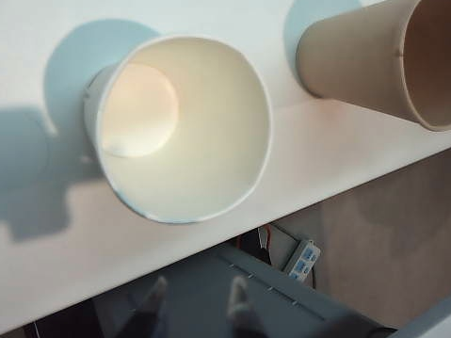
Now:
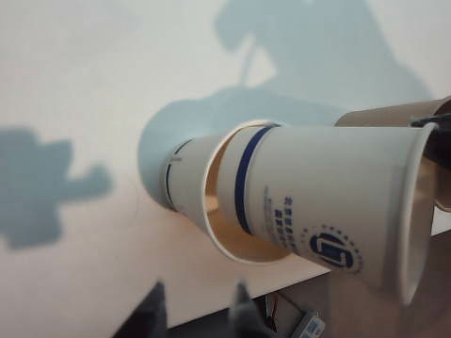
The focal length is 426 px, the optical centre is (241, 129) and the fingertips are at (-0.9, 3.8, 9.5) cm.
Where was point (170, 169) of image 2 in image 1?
[84, 109]
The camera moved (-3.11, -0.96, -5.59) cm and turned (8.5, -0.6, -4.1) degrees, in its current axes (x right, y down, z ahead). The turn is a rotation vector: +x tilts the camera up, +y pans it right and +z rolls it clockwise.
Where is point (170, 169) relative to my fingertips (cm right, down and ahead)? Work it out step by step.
In image 1: (84, 109)
Lens distortion: small
With the camera's turn undone = (84, 109) rotated by (-8.5, 0.6, 4.1) degrees = (88, 161)
Parallax in x = 88 - 170 = -82 px
Pixels from centre = 88 - 241 = -153 px
Depth = (focal length · move right - pixels from centre · move ahead) / parallax = (426 · (-3.11) - (-153) · (-5.59)) / (-82) = (-1324.86 - 855.27) / (-82) = -2180.13 / (-82) = 26.6 cm
Right of the camera = (x - centre x) · depth / focal length = (170 - 241) · 26.6 / 426 = -4.4 cm
Down from the camera = (y - centre y) · depth / focal length = (169 - 129) · 26.6 / 426 = 2.5 cm
Offset = (right, down, depth) - fingertips = (-4.4, 2.5, 26.6) - (-0.9, 3.8, 9.5) = (-3.5, -1.3, 17.1) cm
Would closing now pinch that exact spot? no
